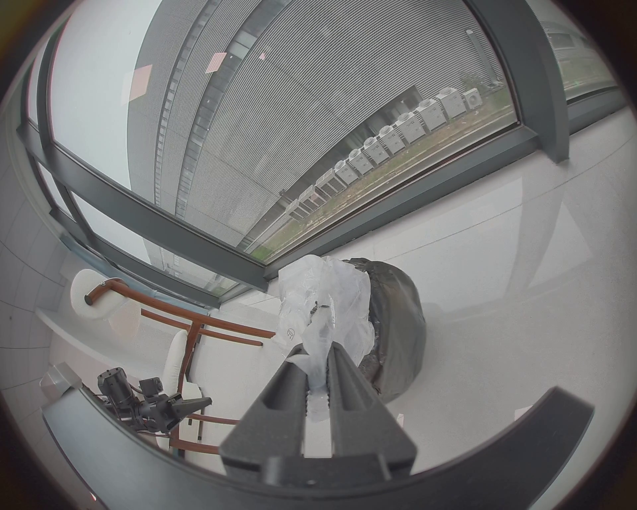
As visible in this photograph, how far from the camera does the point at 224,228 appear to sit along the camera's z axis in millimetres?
843

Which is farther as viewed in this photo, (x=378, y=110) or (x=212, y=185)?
(x=212, y=185)

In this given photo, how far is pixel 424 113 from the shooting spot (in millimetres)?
330

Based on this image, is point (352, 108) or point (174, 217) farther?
point (174, 217)

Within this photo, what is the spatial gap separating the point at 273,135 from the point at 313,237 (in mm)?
478

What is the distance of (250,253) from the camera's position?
1016mm

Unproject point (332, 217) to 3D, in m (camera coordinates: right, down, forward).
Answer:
(0.065, -0.164, 0.730)

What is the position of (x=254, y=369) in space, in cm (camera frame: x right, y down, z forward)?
(-34.4, 61.8, 80.5)

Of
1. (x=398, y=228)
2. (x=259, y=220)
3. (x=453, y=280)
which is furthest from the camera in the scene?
(x=259, y=220)

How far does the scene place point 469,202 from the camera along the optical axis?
0.367 meters

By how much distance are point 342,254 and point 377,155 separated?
1.271 feet

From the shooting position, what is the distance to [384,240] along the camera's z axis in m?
0.554

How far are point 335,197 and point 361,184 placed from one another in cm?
11.1

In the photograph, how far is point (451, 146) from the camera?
386 mm

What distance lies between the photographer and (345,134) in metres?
0.429

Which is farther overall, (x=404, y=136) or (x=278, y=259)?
(x=278, y=259)

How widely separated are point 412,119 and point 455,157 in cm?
18.7

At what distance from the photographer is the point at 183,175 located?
56.9cm

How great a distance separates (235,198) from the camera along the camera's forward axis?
0.673 metres

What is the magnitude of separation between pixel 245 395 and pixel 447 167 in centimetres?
136.8

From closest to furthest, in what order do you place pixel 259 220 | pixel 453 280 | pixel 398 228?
1. pixel 453 280
2. pixel 398 228
3. pixel 259 220

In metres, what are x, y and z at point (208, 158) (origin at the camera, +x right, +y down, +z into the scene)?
(-0.394, -0.352, 0.510)

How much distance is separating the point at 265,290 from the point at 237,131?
87.8cm
